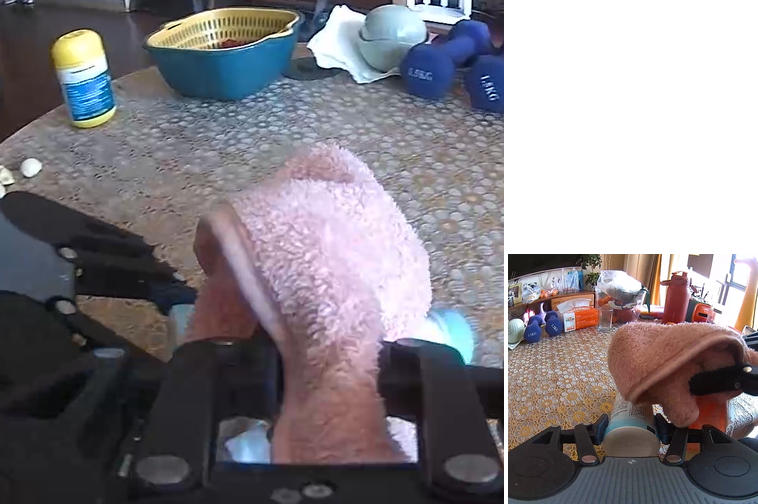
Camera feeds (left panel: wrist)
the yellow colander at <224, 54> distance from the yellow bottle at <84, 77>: 6.6 in
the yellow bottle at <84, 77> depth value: 21.9 in
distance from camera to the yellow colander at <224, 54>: 21.0 in
